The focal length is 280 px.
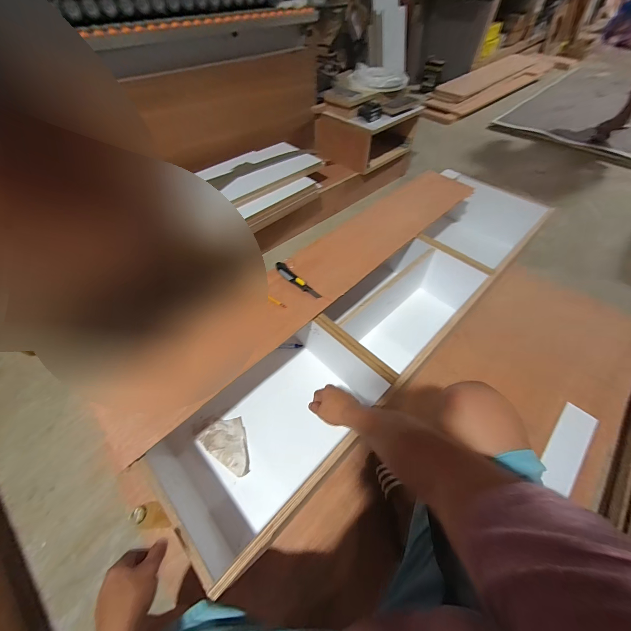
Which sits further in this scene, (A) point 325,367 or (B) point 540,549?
(A) point 325,367

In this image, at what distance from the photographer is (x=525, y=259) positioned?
114.0 cm

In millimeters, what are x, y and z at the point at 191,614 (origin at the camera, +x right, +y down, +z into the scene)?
(-193, 465, 429)

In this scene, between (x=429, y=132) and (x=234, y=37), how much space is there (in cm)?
150.2

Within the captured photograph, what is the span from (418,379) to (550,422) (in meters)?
0.416

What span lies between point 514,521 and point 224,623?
1.646ft

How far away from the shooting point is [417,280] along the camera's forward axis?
3.446 feet

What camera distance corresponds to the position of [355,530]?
2.285 feet

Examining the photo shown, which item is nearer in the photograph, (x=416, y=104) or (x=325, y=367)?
(x=325, y=367)

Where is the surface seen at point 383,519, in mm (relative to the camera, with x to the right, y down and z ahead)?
(172, 514, 697)

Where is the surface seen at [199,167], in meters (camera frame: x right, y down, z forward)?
(-0.544, -0.695, 1.298)

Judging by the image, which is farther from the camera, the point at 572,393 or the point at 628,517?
the point at 572,393

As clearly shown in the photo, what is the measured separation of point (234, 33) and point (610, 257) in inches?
77.87

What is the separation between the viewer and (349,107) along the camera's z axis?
1385 mm

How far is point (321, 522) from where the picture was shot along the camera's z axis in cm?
70.0

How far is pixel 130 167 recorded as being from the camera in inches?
41.43

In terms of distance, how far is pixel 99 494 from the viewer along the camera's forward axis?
2.557 feet

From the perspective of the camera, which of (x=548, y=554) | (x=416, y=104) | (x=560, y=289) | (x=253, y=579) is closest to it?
(x=548, y=554)

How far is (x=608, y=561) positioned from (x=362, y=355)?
0.588 meters

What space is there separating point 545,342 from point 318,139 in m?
1.461

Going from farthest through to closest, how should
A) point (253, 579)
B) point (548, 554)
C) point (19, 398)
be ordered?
1. point (19, 398)
2. point (253, 579)
3. point (548, 554)

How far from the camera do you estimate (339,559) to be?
671 mm

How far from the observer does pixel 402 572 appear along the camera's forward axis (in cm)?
40.1
